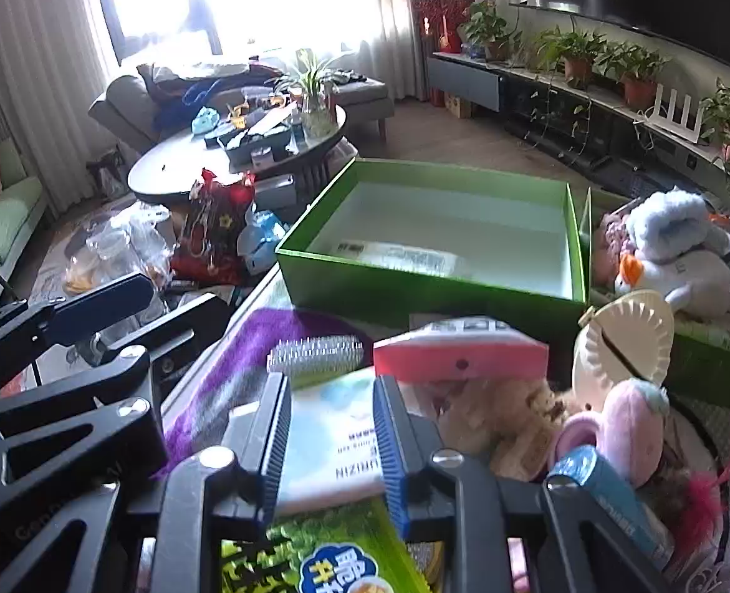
* **point <583, 22> depth estimate (cm):** 120.3
* **farther target (point <613, 34>, point <345, 248>):** point <613, 34>
* **which nearer point <392, 573> or point <162, 76>:** point <392, 573>
